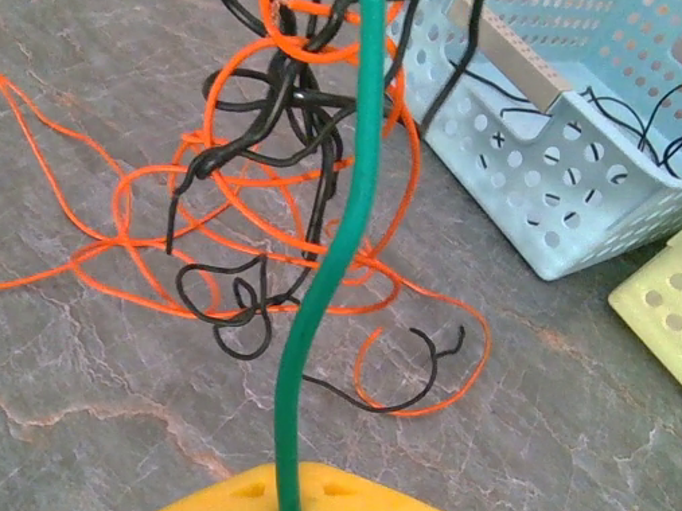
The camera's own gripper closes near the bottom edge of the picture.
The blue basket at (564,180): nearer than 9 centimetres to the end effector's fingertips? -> nope
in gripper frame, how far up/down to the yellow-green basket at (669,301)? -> down 4.5 centimetres
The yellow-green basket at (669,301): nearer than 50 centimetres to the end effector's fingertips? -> yep
